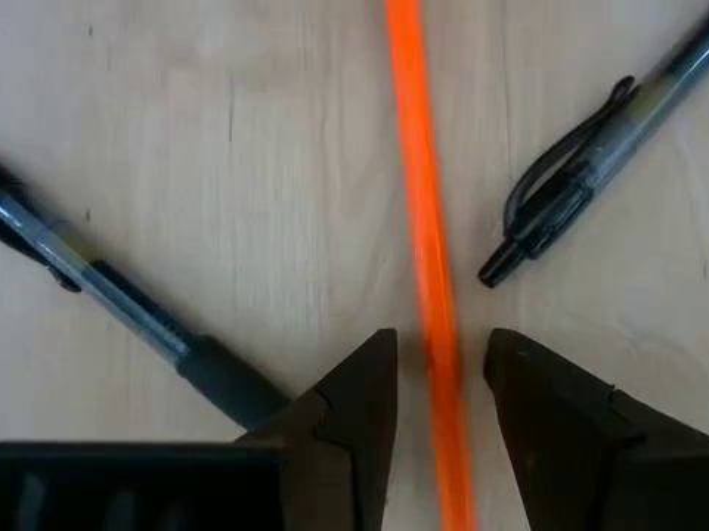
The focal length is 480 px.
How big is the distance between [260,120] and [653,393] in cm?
10.2

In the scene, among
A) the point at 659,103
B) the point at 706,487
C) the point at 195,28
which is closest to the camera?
the point at 706,487

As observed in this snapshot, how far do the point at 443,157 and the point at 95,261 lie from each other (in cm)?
8.0

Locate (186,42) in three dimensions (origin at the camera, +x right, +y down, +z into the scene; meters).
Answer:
(-0.038, -0.051, 0.113)

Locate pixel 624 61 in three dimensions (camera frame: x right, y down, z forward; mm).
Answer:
(57, -43, 96)

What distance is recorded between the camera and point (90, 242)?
0.115 m

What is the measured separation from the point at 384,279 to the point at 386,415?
28mm

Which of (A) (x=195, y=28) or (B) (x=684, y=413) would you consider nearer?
(B) (x=684, y=413)

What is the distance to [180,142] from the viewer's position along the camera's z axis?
0.369 feet

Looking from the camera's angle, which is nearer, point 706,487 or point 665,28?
point 706,487

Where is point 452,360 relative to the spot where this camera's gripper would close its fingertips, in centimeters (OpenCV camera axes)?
(0.1, -0.1, -1.1)

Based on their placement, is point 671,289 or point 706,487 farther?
point 671,289

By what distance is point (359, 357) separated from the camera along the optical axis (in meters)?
0.087

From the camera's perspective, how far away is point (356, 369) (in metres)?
0.082

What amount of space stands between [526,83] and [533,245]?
35 mm

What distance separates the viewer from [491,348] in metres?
0.098

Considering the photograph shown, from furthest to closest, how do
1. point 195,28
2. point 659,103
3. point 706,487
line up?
point 195,28 > point 659,103 > point 706,487

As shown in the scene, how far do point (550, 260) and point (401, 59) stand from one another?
0.173 feet

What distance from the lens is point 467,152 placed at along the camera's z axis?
101mm

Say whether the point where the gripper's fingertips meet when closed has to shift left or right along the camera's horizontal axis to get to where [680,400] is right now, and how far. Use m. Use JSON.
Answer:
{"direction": "right", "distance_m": 0.048}

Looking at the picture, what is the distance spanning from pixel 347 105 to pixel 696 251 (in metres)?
0.080

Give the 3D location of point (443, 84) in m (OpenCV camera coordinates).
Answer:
(0.019, -0.039, 0.102)

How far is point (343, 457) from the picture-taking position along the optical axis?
0.061 metres

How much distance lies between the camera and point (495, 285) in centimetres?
9.8

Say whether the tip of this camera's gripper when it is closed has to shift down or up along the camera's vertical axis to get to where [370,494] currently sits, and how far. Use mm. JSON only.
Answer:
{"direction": "down", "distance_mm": 18}

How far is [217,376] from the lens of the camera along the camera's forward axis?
10.1cm

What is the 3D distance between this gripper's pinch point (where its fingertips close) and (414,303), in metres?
0.015
